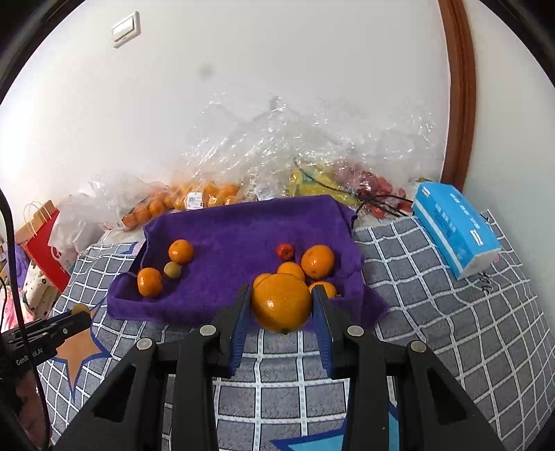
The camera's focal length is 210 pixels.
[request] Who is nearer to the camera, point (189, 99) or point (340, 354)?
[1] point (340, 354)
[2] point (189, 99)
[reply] 1
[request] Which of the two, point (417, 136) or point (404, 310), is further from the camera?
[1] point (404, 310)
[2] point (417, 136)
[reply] 2
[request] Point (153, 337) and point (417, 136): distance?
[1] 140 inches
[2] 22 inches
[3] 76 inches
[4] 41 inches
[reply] 2
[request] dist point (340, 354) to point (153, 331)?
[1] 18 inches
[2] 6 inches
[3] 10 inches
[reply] 3
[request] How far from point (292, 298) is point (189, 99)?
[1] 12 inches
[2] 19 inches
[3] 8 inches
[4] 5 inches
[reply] 2
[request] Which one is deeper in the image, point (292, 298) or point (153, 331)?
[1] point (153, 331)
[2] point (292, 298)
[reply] 1
